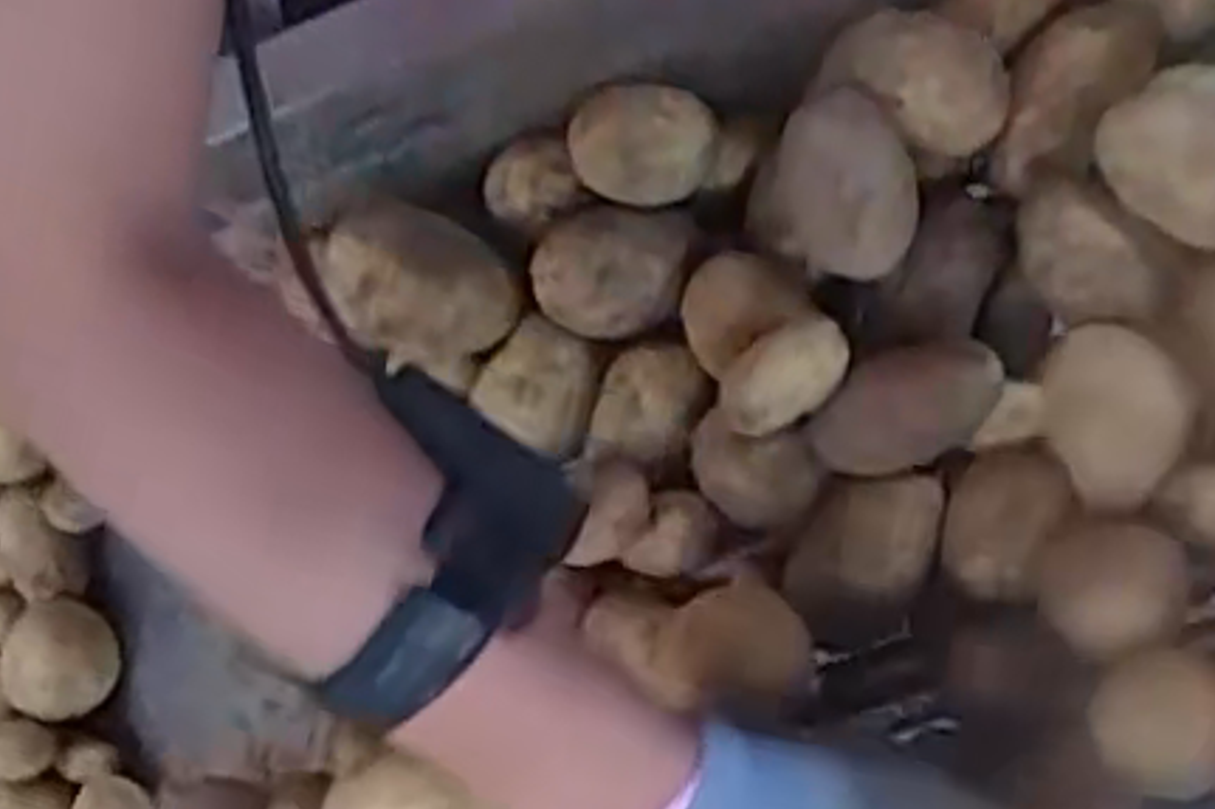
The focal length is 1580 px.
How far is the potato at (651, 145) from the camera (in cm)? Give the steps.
Edge pixels: (566, 140), (716, 140)
True size ≈ 4.9 cm
Size in the image = 716 - 566 = 150 px
Depth = focal length · true size / size in the image = 1580 · 4.9 / 150 = 51.6 cm
